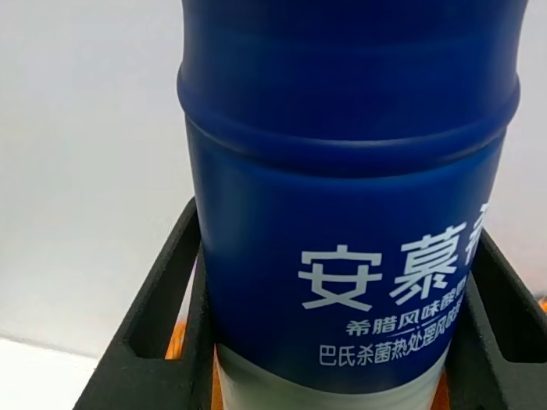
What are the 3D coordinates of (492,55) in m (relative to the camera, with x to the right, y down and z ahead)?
(0.027, -0.019, 0.064)

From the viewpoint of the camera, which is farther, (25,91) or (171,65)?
(25,91)

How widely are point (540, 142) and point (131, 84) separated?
186 millimetres

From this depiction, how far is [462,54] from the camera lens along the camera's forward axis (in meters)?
0.061

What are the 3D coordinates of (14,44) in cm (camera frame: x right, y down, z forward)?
(-12.7, -7.9, 25.3)

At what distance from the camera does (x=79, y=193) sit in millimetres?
297

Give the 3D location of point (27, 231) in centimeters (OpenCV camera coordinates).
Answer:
(-15.9, 1.7, 32.9)

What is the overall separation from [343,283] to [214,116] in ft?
0.102

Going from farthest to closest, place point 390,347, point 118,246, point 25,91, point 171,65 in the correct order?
point 118,246 → point 25,91 → point 171,65 → point 390,347

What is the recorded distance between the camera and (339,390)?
0.293ft

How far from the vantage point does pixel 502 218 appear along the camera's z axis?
0.235 metres

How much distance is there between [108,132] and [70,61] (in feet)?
0.126

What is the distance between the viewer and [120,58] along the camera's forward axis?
9.49 inches

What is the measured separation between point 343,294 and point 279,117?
2.9 cm

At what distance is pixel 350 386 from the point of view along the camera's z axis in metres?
0.089

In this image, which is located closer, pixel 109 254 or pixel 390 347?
pixel 390 347

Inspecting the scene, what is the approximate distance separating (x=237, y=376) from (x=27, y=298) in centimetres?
32.5

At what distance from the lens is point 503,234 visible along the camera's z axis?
0.239 meters

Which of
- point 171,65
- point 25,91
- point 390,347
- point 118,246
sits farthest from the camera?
point 118,246

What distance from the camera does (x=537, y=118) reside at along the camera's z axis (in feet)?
0.679

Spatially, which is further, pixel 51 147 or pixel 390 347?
pixel 51 147

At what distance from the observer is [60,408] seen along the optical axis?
36.0 centimetres
